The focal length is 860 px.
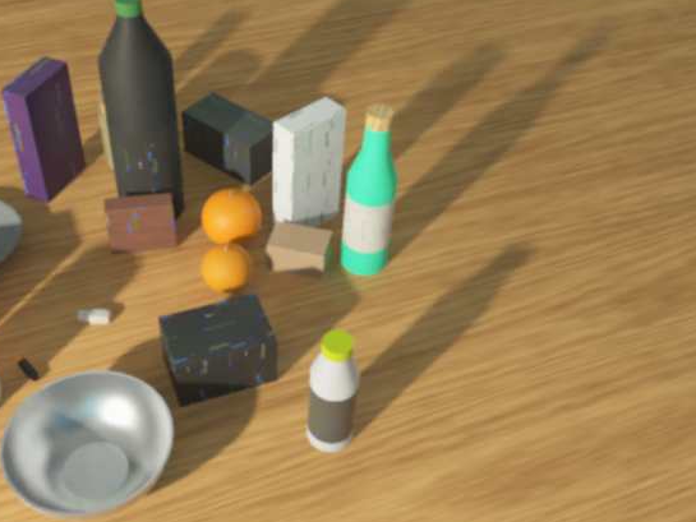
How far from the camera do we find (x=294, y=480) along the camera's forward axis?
0.880 m

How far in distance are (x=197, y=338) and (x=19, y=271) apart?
0.302 meters

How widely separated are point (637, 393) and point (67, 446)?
634 mm

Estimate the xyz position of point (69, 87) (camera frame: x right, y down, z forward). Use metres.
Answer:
(-0.371, -0.232, 1.121)

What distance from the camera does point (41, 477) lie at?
0.846 metres

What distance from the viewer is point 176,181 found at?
1.115 metres

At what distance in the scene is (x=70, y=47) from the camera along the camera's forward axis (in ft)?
4.749

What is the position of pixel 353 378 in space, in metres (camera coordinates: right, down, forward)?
(0.005, 0.115, 0.839)

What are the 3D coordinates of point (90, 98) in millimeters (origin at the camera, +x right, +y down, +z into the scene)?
(-411, -259, 1342)

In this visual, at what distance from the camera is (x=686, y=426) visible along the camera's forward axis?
0.967 meters

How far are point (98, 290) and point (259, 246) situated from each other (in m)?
0.215

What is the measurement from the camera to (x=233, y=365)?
919 mm

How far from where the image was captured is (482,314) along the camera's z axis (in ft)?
3.497

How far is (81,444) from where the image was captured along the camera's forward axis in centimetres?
88.6

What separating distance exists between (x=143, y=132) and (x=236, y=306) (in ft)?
0.835

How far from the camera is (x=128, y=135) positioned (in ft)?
3.383
